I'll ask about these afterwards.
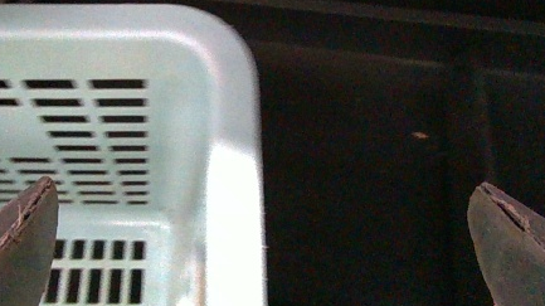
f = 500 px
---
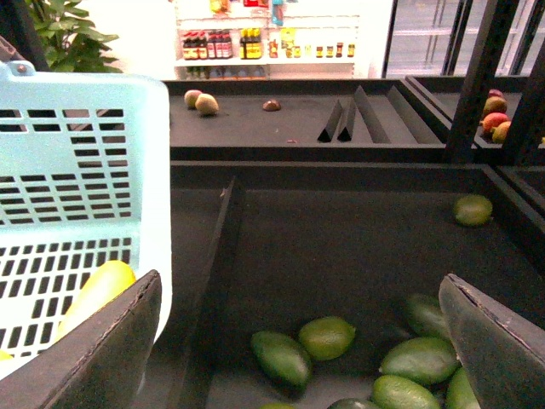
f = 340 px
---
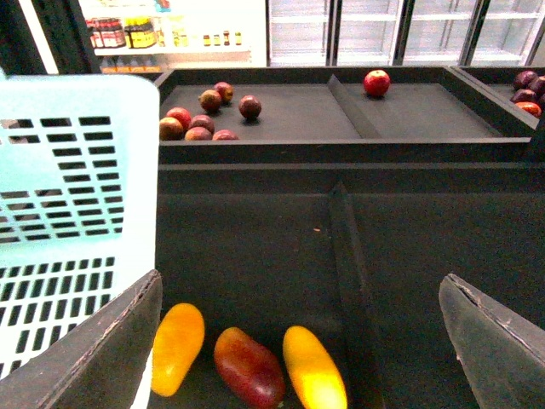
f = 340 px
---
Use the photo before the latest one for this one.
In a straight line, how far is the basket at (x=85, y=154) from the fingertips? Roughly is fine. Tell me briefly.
I estimate 34 cm.
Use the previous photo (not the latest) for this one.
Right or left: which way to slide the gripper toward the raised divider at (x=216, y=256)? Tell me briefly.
It's left for the raised divider at (x=216, y=256).
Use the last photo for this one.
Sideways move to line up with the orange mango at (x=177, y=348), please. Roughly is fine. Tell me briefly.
Just about 13 cm to the left.
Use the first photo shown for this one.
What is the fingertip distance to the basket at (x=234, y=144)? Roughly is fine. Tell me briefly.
I estimate 8 cm.
